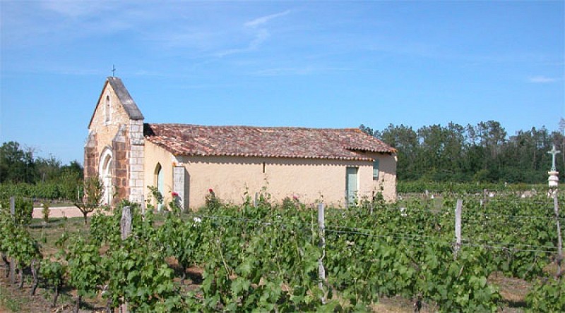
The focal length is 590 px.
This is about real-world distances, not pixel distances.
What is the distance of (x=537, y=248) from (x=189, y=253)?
587cm

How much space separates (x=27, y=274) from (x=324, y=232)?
5.58 metres

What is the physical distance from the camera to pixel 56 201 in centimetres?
2888

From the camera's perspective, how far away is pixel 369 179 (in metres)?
23.3

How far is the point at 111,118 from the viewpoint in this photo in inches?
882

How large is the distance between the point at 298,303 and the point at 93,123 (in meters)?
21.2

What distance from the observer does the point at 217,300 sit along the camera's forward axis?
18.4 feet

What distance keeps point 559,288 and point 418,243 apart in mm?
2168

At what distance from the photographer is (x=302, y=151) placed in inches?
873

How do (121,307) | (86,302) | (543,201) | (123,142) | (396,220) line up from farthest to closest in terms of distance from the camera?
(123,142), (543,201), (396,220), (86,302), (121,307)

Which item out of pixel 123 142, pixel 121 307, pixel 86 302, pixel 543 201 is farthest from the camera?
pixel 123 142

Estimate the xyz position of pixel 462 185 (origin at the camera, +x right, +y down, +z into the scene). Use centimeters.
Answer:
(1088, 177, 3559)

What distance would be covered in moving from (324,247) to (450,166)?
5080 centimetres

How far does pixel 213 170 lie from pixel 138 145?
2964 millimetres

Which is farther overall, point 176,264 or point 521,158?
point 521,158

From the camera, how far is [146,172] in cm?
2112

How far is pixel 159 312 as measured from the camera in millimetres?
5734

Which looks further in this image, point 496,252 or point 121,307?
point 496,252

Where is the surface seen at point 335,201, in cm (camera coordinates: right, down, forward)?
(205, 175, 2259)

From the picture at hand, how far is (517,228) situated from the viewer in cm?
1171

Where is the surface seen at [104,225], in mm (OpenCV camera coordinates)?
(-3593, 1402, 11852)

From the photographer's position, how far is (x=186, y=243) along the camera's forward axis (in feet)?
31.5

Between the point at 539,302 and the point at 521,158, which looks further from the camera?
the point at 521,158
